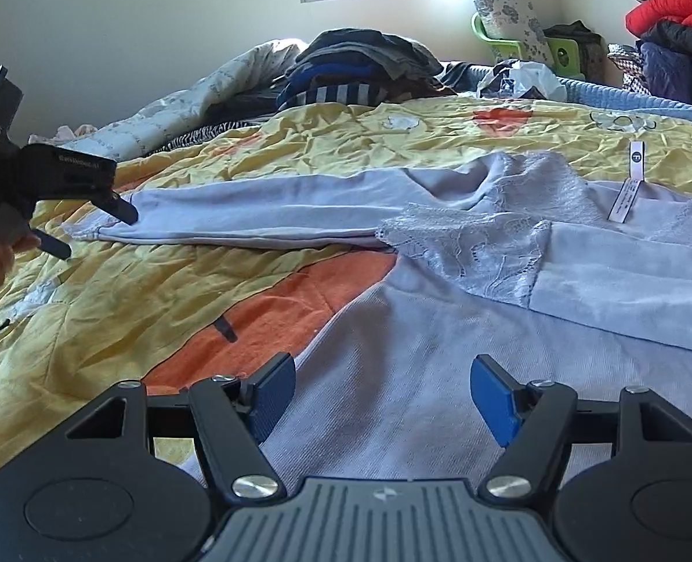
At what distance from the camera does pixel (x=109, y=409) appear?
About 3.0 in

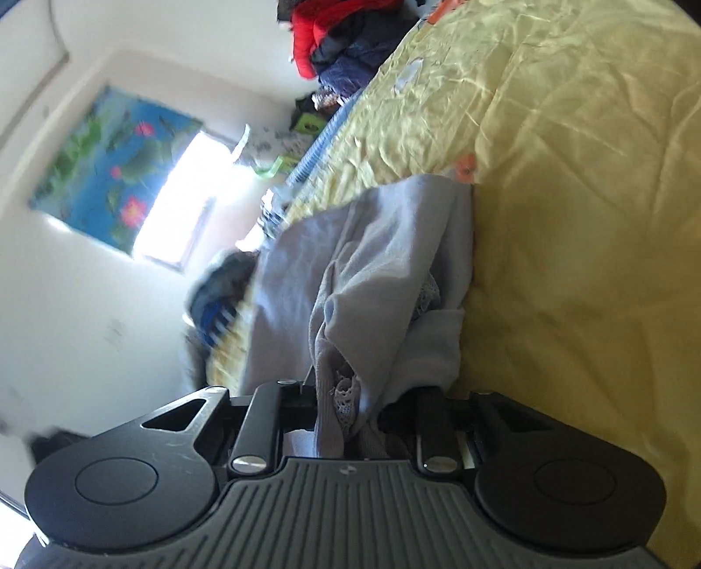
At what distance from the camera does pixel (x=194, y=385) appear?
About 44.3 in

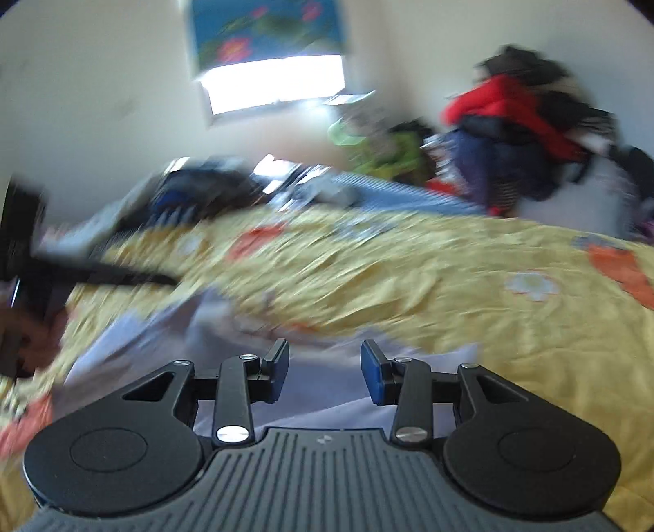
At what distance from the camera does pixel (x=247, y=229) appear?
About 23.0 in

